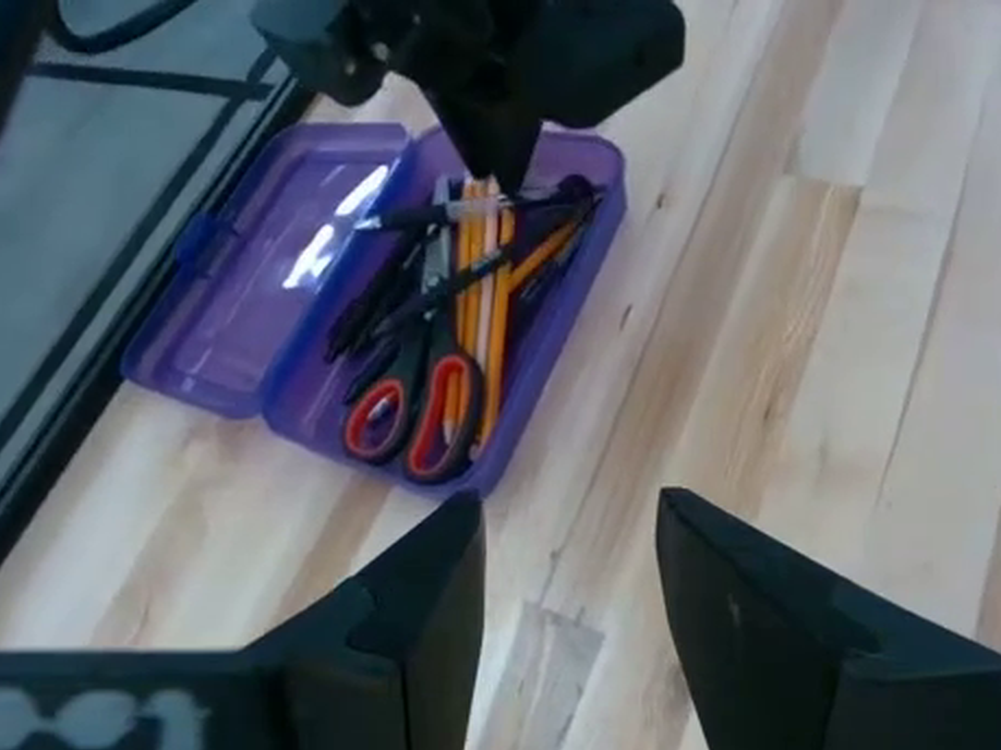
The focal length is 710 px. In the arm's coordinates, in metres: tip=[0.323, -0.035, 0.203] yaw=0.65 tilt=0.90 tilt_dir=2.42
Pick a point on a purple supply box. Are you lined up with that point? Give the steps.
Purple supply box: at (278, 262)
Spot straight below the gripper: (665, 699)
Gap right in the image ≈ -0.224 m
Gap up in the image ≈ 0.276 m
Image right, in the arm's axes = (cos(yaw), sin(yaw)) = (cos(0.65), sin(0.65)) = (0.796, 0.605)
Image up, in the arm's axes = (-sin(yaw), cos(yaw)) = (-0.605, 0.796)
Move = gap right * image right + gap up * image up = -0.224 * (0.796, 0.605) + 0.276 * (-0.605, 0.796) = (-0.345, 0.084) m
Target = tip + move = (0.323, -0.035) + (-0.345, 0.084) = (-0.022, 0.049) m
Length of the move = sqrt((-0.345)^2 + 0.084^2) = 0.355 m
Lined up (within 0.02 m)? 0.355 >= 0.02, so no
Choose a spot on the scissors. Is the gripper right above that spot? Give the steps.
Scissors: at (404, 393)
Spot straight below the gripper: (665, 699)
Gap right in the image ≈ -0.114 m
Gap up in the image ≈ 0.146 m
Image right, in the arm's axes = (cos(yaw), sin(yaw)) = (cos(0.65), sin(0.65)) = (0.796, 0.605)
Image up, in the arm's axes = (-sin(yaw), cos(yaw)) = (-0.605, 0.796)
Move = gap right * image right + gap up * image up = -0.114 * (0.796, 0.605) + 0.146 * (-0.605, 0.796) = (-0.179, 0.047) m
Target = tip + move = (0.323, -0.035) + (-0.179, 0.047) = (0.144, 0.012) m
Length of the move = sqrt((-0.179)^2 + 0.047^2) = 0.185 m
Lined up (within 0.02 m)? 0.185 >= 0.02, so no
